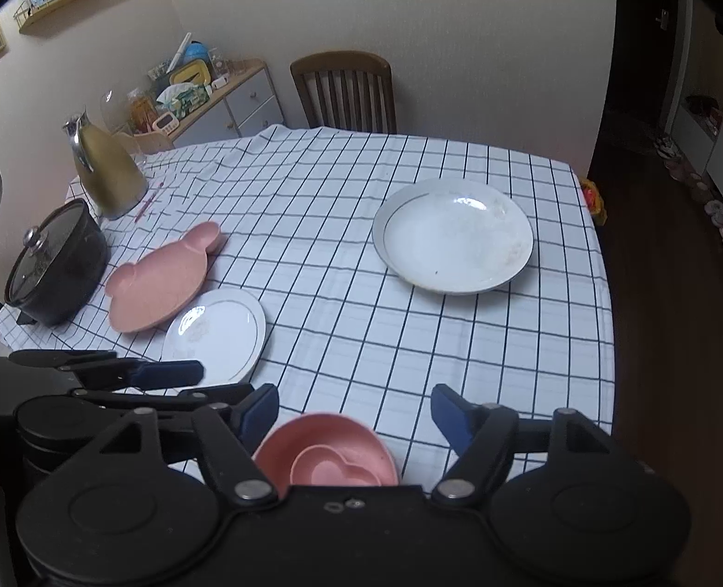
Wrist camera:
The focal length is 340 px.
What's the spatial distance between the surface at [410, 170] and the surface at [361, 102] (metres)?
roughly 0.799 metres
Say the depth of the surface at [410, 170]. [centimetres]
55.0 centimetres, roughly.
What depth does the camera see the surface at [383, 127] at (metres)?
About 1.169 metres.
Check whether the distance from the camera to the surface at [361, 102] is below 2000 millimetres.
yes
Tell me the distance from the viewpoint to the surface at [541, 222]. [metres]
I'd estimate 0.442 metres.
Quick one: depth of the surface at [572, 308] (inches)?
Close to 14.0 inches.
